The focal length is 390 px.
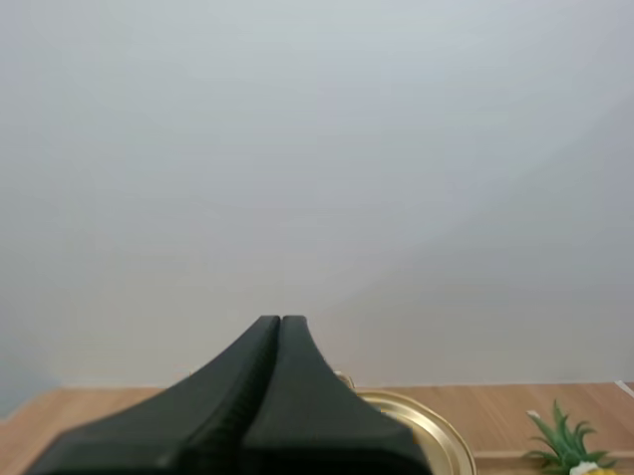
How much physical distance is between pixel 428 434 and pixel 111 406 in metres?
0.42

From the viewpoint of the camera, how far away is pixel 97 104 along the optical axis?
0.45 m

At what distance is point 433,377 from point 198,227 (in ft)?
1.25

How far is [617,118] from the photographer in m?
0.46

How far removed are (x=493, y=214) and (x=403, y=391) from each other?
27.7 centimetres

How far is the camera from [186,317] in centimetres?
51.8

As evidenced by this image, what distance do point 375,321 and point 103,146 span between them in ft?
1.33

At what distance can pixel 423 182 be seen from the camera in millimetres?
477

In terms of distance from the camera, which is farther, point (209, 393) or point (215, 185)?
point (215, 185)

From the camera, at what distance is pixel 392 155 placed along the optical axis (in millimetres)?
468

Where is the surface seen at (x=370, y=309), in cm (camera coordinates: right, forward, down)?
(7.2, 51.9, 9.6)

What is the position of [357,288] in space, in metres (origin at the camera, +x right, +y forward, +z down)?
(0.053, 0.512, 0.067)

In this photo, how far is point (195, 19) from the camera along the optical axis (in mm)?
425

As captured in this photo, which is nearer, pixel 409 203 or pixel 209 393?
pixel 209 393

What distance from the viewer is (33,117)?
45.1cm

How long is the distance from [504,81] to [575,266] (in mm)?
264

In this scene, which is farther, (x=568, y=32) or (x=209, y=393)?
(x=568, y=32)

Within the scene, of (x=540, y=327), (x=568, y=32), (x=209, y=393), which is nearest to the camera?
(x=209, y=393)

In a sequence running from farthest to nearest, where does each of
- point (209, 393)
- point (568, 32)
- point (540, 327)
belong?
point (540, 327), point (568, 32), point (209, 393)

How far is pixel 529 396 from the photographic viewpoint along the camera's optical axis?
1.911ft

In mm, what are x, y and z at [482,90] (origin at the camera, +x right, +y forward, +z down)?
(196, 449, -174)

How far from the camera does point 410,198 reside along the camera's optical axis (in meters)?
0.48

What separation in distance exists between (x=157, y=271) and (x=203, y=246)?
0.233ft
